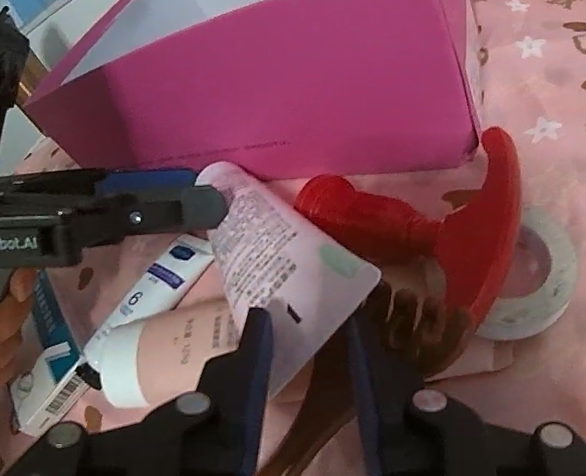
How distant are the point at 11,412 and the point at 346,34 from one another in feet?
0.989

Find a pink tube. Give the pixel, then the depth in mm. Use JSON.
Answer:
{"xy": [277, 252], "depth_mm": 145}

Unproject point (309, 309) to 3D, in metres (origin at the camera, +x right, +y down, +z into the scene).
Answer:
(0.005, 0.021, 0.124)

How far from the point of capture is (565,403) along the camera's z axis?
11.2cm

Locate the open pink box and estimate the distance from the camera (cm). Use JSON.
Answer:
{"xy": [291, 79], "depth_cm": 17.7}

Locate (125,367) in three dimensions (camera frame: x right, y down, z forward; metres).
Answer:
(-0.072, 0.056, 0.168)

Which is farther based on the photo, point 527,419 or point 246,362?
point 527,419

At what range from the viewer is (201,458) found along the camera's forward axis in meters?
0.070

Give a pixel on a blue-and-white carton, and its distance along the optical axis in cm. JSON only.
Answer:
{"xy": [49, 356], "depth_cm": 21.4}

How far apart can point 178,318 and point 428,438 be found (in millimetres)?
127

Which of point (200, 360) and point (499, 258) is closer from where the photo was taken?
point (499, 258)

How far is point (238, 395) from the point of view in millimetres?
84

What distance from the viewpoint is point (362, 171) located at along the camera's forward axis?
21.8cm

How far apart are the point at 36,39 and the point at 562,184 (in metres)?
0.771

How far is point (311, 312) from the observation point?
12.3 cm

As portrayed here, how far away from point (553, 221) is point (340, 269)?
9.2 centimetres

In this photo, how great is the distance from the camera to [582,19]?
8.48 inches

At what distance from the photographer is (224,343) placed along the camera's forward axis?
15.9 centimetres

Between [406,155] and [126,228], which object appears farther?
[406,155]

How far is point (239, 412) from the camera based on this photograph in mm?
79

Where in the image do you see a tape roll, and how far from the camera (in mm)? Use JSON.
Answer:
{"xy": [540, 280], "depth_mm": 142}

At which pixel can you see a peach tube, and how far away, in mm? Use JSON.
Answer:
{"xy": [180, 342], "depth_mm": 164}
